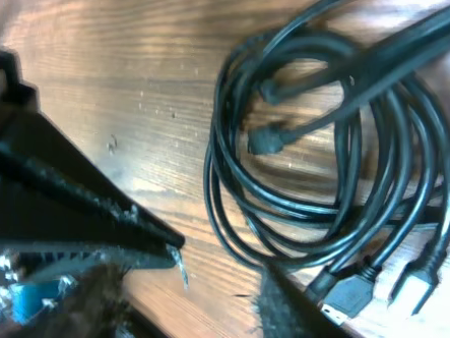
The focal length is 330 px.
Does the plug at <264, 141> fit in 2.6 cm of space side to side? yes
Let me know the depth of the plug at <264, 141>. 6.4 in
